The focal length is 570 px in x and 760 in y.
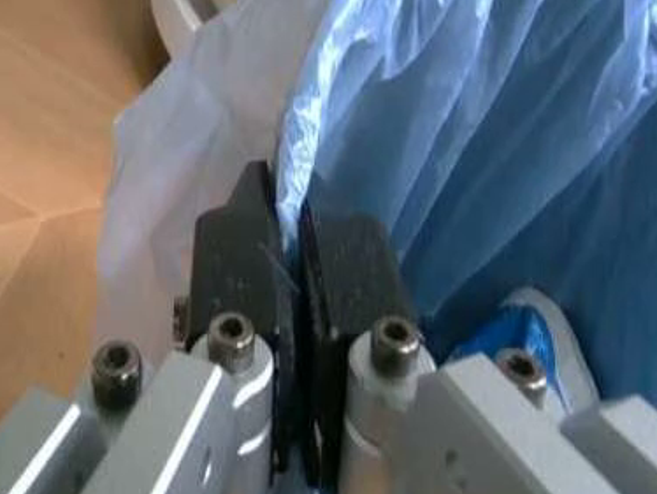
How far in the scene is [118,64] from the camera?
60.8 centimetres

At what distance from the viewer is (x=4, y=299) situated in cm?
43.6

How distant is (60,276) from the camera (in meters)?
0.468

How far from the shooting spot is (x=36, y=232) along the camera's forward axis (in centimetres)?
47.4

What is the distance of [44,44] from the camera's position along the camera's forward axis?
57.3 centimetres

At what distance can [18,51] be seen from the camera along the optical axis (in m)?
0.552

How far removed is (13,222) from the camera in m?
0.469

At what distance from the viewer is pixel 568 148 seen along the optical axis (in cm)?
23.9

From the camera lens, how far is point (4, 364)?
0.415 meters
